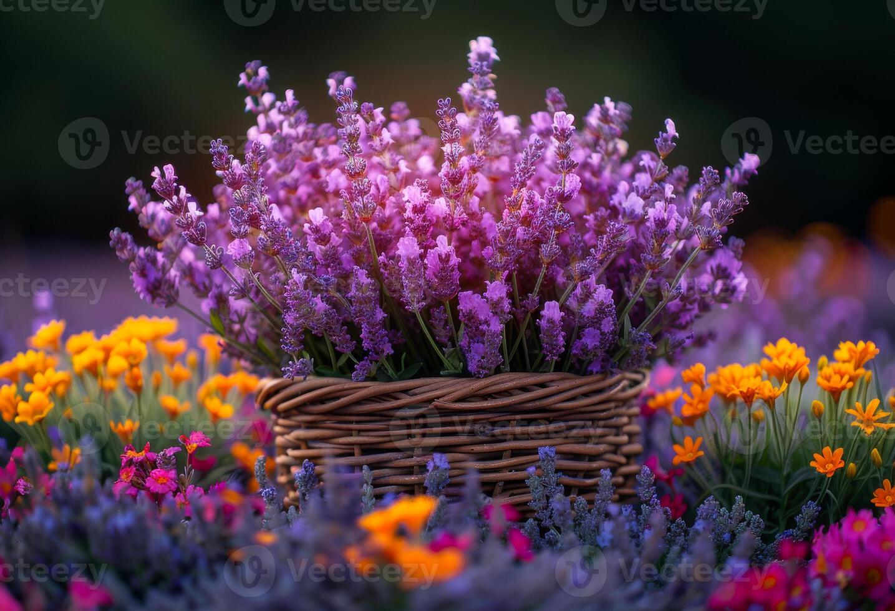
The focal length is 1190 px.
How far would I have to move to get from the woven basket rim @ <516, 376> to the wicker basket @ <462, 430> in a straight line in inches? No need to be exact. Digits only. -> 2
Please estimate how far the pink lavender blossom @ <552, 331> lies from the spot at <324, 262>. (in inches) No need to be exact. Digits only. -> 6
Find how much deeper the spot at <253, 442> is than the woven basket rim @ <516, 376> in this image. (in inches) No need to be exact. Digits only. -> 8
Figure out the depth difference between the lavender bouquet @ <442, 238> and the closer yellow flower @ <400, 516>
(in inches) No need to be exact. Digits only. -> 8
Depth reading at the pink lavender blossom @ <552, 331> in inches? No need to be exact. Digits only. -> 31
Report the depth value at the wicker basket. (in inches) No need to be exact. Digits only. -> 32
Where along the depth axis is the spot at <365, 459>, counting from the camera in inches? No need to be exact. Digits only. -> 32
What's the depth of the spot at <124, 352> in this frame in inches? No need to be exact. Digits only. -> 36
